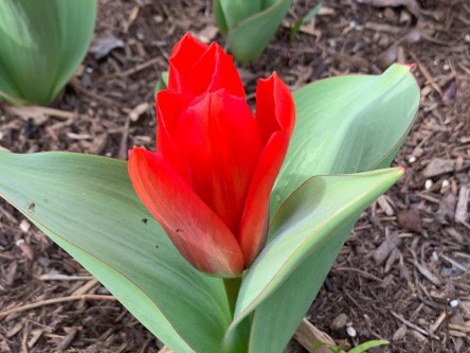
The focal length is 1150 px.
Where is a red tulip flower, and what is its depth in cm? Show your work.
Pixel: (213, 158)
Endpoints: (211, 272), (215, 43)
Size in the image = √((215 − 211)² + (272 − 43)²) = 229 px
Actual size ≈ 7.1 cm
Distance = focal length × actual size / size in the image = 1150 × 7.1 / 229 = 35.7 cm
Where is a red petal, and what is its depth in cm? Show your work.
Pixel: (219, 152)
Endpoints: (212, 93), (234, 233)
Size in the image = √((234 − 212)² + (233 − 93)²) = 142 px
Actual size ≈ 4.4 cm
Distance = focal length × actual size / size in the image = 1150 × 4.4 / 142 = 35.6 cm
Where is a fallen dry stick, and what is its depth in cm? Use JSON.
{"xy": [16, 311], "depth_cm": 50.2}
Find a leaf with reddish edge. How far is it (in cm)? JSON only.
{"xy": [113, 244], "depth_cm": 39.1}
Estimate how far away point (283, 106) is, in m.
0.350
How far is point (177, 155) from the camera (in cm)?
35.4
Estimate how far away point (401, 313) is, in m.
0.496
